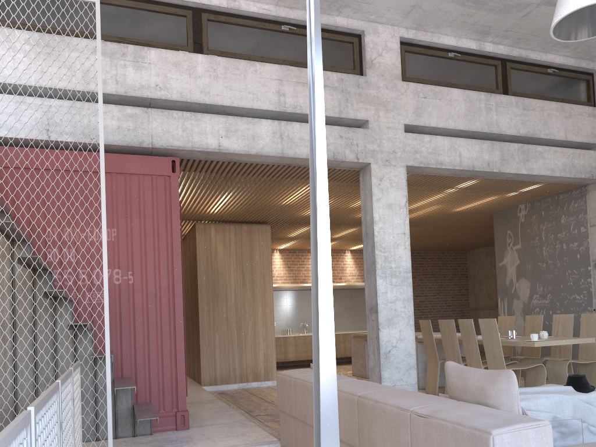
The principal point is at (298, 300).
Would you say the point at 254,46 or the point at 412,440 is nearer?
the point at 412,440

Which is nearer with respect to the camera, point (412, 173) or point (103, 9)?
point (103, 9)

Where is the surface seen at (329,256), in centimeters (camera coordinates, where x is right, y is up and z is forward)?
(13, 18, 214)

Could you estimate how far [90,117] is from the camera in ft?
17.9

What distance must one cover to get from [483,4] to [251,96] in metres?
3.17

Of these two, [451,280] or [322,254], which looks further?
[451,280]

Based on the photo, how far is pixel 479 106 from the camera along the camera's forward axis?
23.7 feet

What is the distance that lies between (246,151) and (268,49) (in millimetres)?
1379

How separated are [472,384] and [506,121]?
5918 mm

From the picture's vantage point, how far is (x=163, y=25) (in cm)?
587

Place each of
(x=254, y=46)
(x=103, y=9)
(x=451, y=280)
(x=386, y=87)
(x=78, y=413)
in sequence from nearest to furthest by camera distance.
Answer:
1. (x=78, y=413)
2. (x=103, y=9)
3. (x=254, y=46)
4. (x=386, y=87)
5. (x=451, y=280)

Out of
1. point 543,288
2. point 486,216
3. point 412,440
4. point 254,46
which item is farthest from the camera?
point 486,216

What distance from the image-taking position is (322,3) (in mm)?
6236

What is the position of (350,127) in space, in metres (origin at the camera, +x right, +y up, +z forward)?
(0.70, 2.31, 6.81)

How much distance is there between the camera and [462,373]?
283 centimetres

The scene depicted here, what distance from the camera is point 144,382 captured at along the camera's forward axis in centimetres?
562

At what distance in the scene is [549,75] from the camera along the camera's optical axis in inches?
308

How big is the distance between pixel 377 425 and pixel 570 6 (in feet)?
9.02

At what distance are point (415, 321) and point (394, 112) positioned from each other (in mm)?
9905

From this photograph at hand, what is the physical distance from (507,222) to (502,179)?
8.20 feet

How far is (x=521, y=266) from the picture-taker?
9.67 metres

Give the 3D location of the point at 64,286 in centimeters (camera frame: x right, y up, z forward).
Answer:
(-247, 15, 540)

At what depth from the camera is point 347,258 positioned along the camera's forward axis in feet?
49.7
